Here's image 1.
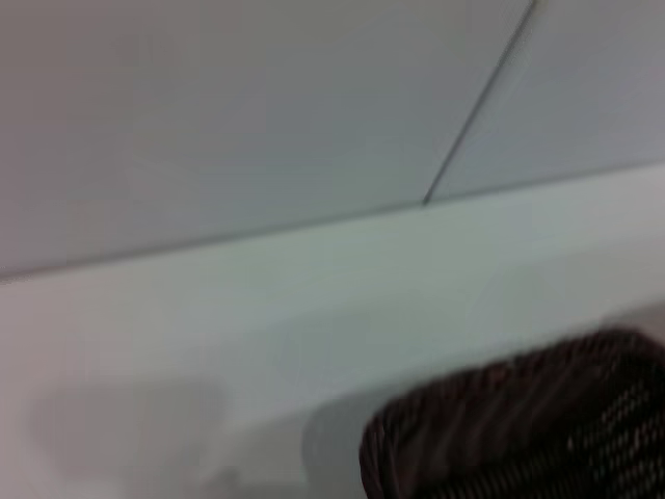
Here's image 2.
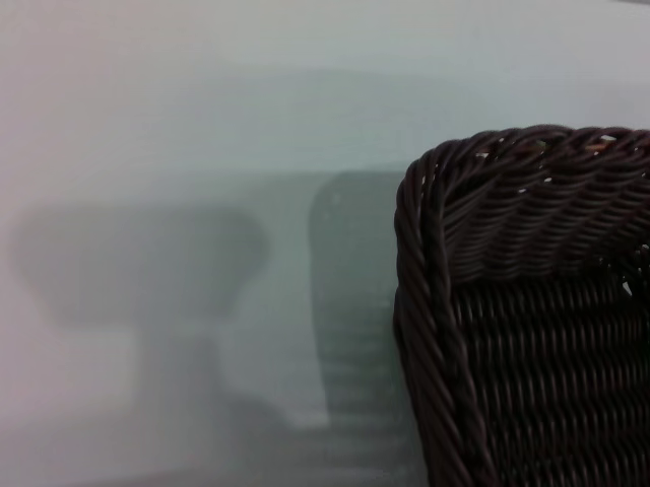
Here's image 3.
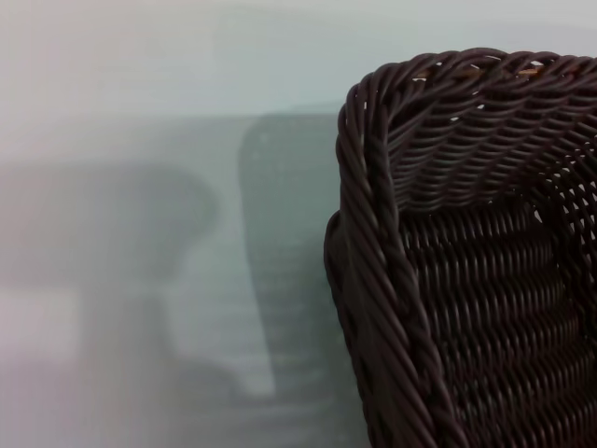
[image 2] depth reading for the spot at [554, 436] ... 30.0cm
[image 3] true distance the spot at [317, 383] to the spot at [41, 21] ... 21.7cm
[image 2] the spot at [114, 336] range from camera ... 26.6cm
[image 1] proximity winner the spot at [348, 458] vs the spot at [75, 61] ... the spot at [75, 61]
